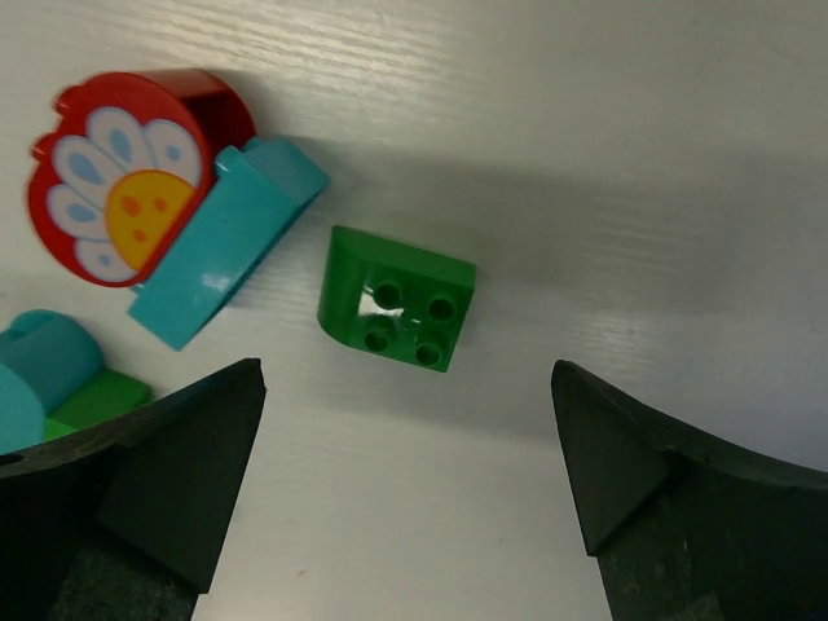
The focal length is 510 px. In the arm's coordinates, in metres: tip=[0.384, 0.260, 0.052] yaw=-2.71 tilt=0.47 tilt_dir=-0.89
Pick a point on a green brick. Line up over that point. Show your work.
Green brick: pixel (399, 315)
Where the gripper would land: (410, 356)
Gap right in the image ≈ -0.004 m
Gap up in the image ≈ 0.014 m
Image right, in the arm's axes = (cos(yaw), sin(yaw)) = (cos(-2.71), sin(-2.71)) = (-0.908, -0.418)
Image up, in the arm's axes = (-sin(yaw), cos(yaw)) = (0.418, -0.908)
Move = gap right * image right + gap up * image up = -0.004 * (-0.908, -0.418) + 0.014 * (0.418, -0.908) = (0.009, -0.011) m
New position = tip + move = (0.384, 0.260) + (0.009, -0.011) = (0.393, 0.249) m
Distance to move = sqrt(0.009^2 + (-0.011)^2) = 0.014 m
Lined up before the move (within 0.02 m)? 0.014 < 0.02, so yes
